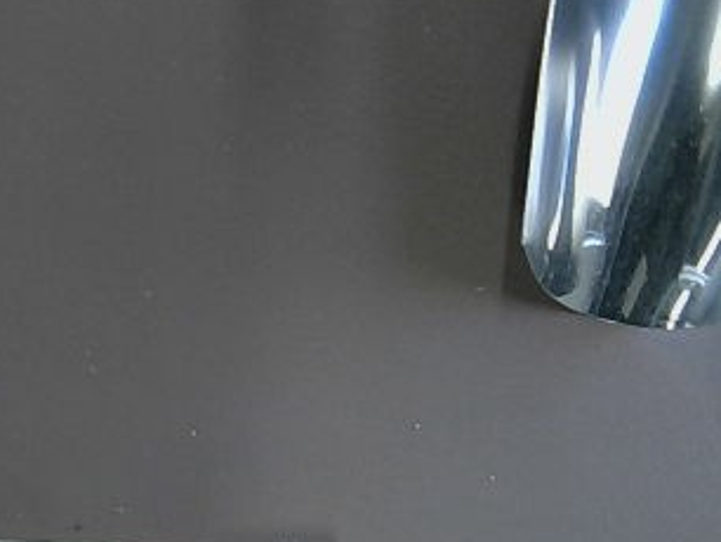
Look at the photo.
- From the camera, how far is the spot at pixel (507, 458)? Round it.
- About 33 centimetres.
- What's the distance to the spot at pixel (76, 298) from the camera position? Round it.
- It's 32 centimetres away.
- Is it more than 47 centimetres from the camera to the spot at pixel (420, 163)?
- no
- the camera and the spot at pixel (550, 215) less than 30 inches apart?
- yes
